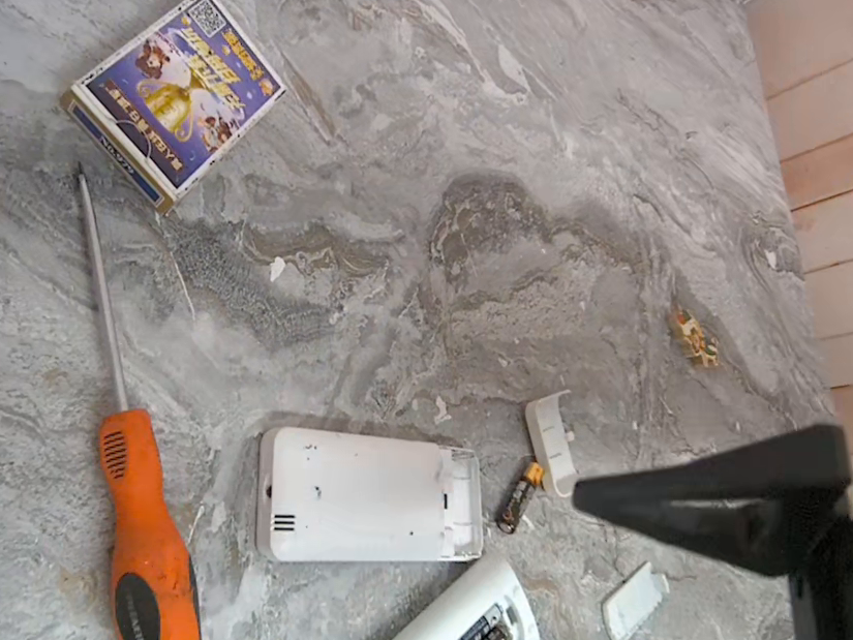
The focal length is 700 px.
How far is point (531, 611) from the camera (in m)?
0.388
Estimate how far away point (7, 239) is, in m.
0.272
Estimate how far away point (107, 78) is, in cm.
28.9
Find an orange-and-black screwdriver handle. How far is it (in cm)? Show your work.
Position in the image: (158, 619)
Opposite edges: (112, 565), (188, 555)
Apparent span = √((188 - 112)² + (565 - 555)²) = 77 px
Physical span ≈ 2.7 cm
Depth = focal length · physical span / apparent span = 700 · 2.7 / 77 = 24.5 cm
